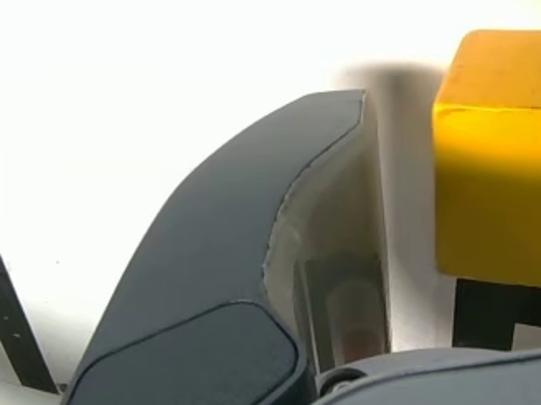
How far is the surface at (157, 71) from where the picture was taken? 18.3 cm
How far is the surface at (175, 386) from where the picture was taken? 7.1 cm
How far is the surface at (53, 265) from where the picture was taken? 25.2 cm
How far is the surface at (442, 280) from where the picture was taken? 18.6 cm
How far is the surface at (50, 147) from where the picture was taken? 21.7 cm
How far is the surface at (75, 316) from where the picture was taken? 26.5 cm
